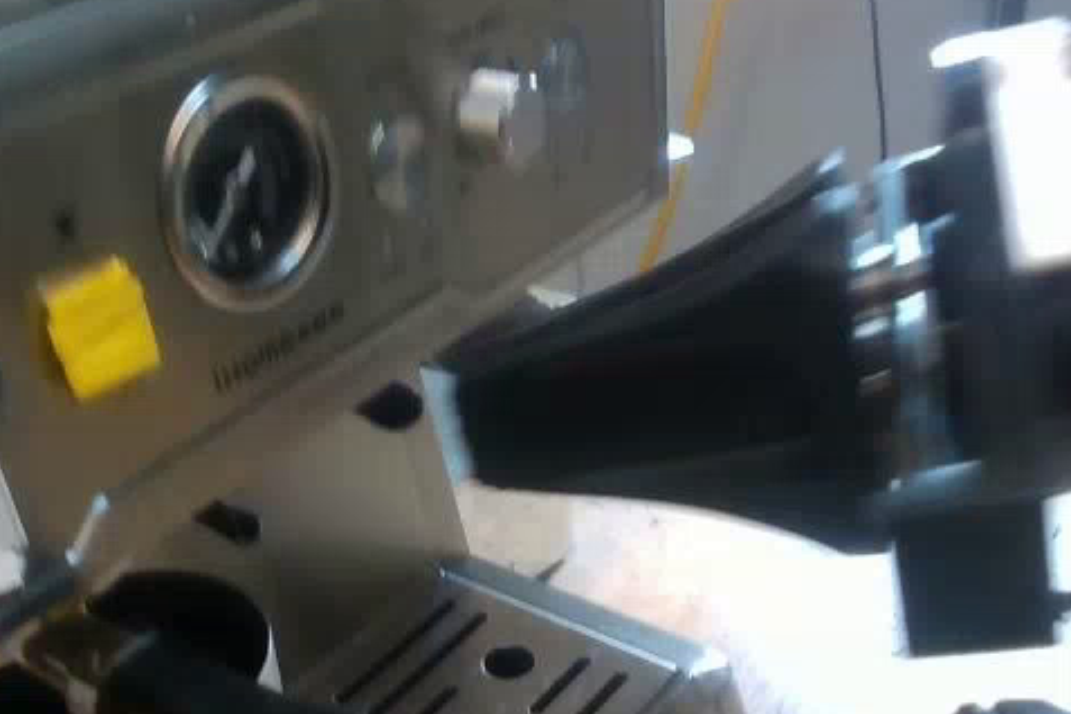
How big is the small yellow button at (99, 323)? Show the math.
Physical size ≈ 2.2 cm
Endpoints: (81, 268), (119, 384)
Size in the image = √((119 - 81)² + (384 - 268)²) = 122 px
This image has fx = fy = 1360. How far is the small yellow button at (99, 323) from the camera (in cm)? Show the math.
Distance = focal length × physical size / size in the image = 1360 × 2.2 / 122 = 24.5 cm
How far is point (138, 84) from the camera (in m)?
0.242
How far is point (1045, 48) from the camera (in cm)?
20.1
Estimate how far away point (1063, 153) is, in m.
0.187
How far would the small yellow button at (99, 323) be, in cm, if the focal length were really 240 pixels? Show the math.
Distance = focal length × physical size / size in the image = 240 × 2.2 / 122 = 4.3 cm
